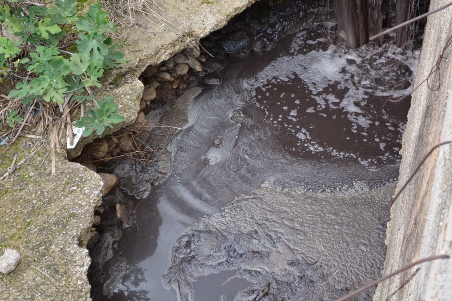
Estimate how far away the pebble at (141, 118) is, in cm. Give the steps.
Endpoints: (143, 111), (138, 123)
Physical size ≈ 11.2 cm
Size in the image = sqrt((143 - 138)^2 + (123 - 111)^2) = 13 px
Focal length ≈ 390 px
Depth = focal length * physical size / size in the image = 390 * 11.2 / 13 = 336.0 cm
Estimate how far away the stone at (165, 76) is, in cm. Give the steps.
Endpoints: (156, 78), (174, 78)
Physical size ≈ 16.8 cm
Size in the image = 174 - 156 = 18 px
Depth = focal length * physical size / size in the image = 390 * 16.8 / 18 = 364.0 cm
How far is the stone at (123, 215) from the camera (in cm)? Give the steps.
Endpoints: (119, 203), (124, 227)
Physical size ≈ 19.6 cm
Size in the image = sqrt((124 - 119)^2 + (227 - 203)^2) = 25 px
Depth = focal length * physical size / size in the image = 390 * 19.6 / 25 = 305.8 cm
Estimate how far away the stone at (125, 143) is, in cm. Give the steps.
Endpoints: (126, 135), (126, 152)
Physical size ≈ 14.4 cm
Size in the image = 152 - 135 = 17 px
Depth = focal length * physical size / size in the image = 390 * 14.4 / 17 = 330.4 cm
